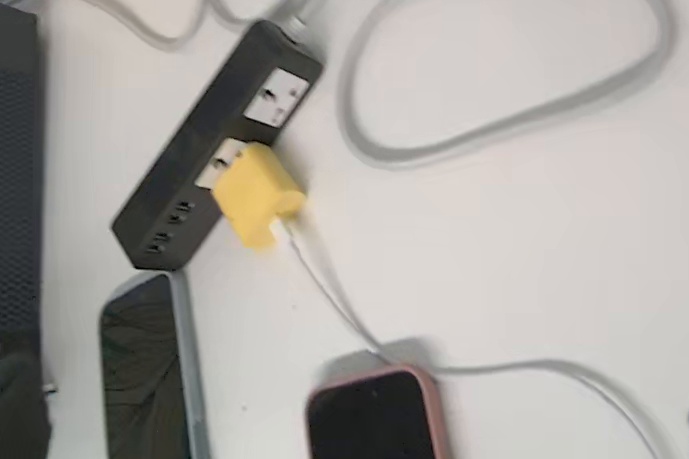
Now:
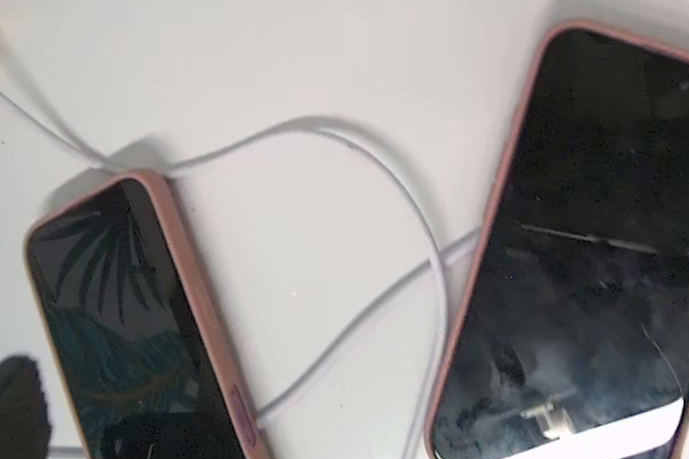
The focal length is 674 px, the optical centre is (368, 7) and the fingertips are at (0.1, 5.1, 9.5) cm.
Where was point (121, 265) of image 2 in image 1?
[389, 447]
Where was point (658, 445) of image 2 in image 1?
out of view
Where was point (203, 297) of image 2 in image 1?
out of view
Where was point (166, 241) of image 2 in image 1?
[430, 436]
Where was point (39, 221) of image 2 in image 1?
[320, 386]
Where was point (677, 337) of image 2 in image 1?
out of view
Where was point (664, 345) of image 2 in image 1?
out of view
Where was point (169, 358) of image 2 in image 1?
out of view
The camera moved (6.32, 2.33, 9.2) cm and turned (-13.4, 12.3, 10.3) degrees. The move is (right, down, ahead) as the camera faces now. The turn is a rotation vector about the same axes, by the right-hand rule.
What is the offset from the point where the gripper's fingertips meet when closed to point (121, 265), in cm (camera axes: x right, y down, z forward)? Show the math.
In image 1: (389, 447)
Lens distortion: small
With the camera's turn undone = (389, 447) rotated by (13.4, -12.3, -10.3) degrees = (306, 254)
Shift in x = 306 − 121 = 185 px
Pixels from centre = 306 − 368 = -62 px
Depth = (focal length × move right − pixels from centre × move ahead) / shift = (674 × 6.32 − (-62) × 9.2) / 185 = (4259.68 − (-570.4)) / 185 = 4830.08 / 185 = 26.1 cm
Right of the camera ≈ -9.6 cm
Down from the camera ≈ 9.3 cm
Offset = (right, down, depth) − fingertips = (-9.6, 9.3, 26.1) − (0.1, 5.1, 9.5) = (-9.7, 4.2, 16.6) cm
Between the fingers? no
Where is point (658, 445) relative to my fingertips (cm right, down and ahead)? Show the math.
In image 1: out of view, so can't triangulate
Depth by eye ≈ 20.6 cm
Right of the camera ≈ 8.9 cm
Down from the camera ≈ 12.5 cm
Offset = (right, down, depth) − fingertips = (8.9, 12.5, 20.6) − (0.1, 5.1, 9.5) = (8.8, 7.4, 11.1) cm
Between the fingers? no
